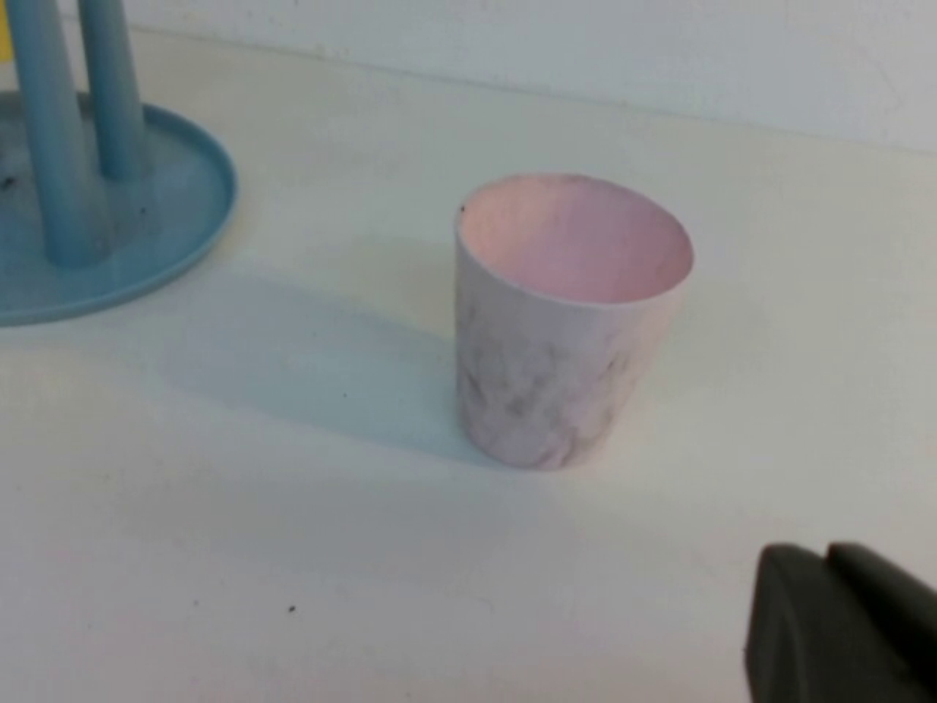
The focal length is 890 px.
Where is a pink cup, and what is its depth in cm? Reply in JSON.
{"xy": [574, 267], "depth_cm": 35.1}
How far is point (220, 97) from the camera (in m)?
0.520
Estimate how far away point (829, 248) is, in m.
0.495
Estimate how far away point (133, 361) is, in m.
0.352
